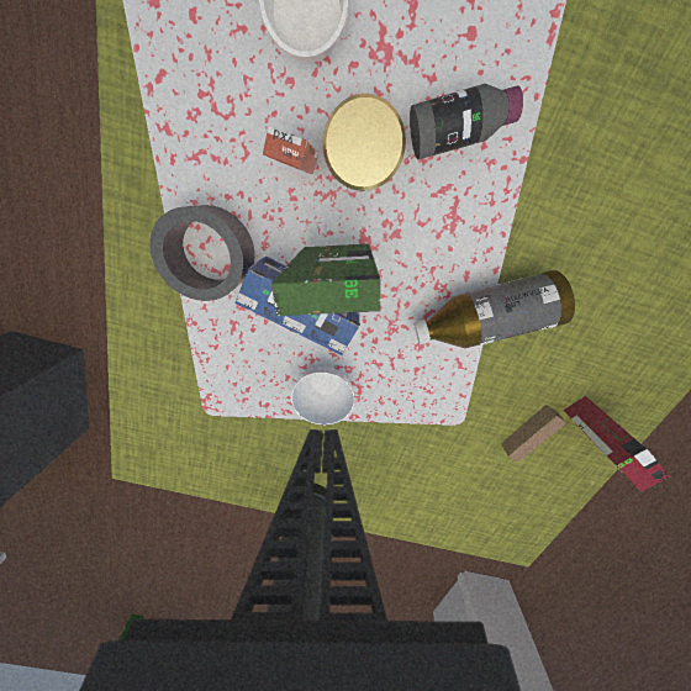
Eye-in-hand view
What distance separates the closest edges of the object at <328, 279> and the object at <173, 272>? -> 6.3 cm
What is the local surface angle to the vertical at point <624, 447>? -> 0 deg
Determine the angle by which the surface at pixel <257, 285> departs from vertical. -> 90 deg
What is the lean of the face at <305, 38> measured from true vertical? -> 90 deg
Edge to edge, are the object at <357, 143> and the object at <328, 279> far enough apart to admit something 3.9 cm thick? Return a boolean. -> True
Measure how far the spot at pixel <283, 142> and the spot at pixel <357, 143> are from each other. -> 9.2 cm
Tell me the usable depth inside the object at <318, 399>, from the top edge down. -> 4.2 cm
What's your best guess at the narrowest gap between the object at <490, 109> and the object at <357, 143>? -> 1.0 cm
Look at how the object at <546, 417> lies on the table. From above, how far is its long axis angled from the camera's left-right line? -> 57 deg
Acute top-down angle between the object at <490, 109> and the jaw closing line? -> 14 deg
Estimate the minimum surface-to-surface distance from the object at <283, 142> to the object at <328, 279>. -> 7.9 cm
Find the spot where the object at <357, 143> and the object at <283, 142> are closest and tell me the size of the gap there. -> 0.7 cm
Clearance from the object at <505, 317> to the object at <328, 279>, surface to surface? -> 8.8 cm
